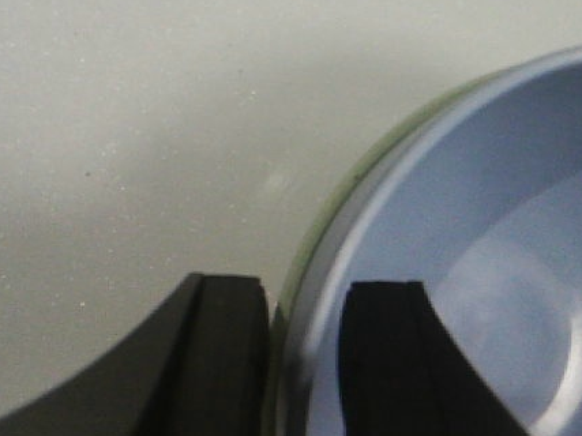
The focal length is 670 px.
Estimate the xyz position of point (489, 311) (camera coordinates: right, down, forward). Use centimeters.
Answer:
(5.0, 2.3, 16.8)

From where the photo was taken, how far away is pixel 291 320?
109mm

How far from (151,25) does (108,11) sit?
0.038 feet

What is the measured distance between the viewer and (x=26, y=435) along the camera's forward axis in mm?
72

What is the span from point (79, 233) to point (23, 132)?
29 mm

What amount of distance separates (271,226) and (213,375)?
0.096 metres

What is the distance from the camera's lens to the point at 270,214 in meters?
0.183

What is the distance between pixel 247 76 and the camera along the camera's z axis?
0.180m

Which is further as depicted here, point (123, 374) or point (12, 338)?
point (12, 338)

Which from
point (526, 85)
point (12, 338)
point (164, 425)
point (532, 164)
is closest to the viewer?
point (164, 425)

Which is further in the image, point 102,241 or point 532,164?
point 102,241

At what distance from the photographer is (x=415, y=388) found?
0.286ft

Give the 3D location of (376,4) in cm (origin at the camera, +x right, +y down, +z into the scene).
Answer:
(2.4, -6.0, 18.3)

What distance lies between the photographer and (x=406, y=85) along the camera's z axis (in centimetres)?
18.5

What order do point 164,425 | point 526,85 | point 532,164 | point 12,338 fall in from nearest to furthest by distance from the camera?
1. point 164,425
2. point 526,85
3. point 532,164
4. point 12,338

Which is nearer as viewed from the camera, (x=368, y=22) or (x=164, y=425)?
(x=164, y=425)

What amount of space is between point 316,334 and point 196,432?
31 millimetres

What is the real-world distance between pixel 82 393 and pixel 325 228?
54 mm

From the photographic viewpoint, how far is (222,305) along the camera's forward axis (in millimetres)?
105

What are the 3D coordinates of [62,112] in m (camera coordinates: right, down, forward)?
(-0.059, -0.027, 0.174)

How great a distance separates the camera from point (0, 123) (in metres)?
0.173

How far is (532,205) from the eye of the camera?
6.37 inches

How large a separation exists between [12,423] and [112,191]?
0.356 feet
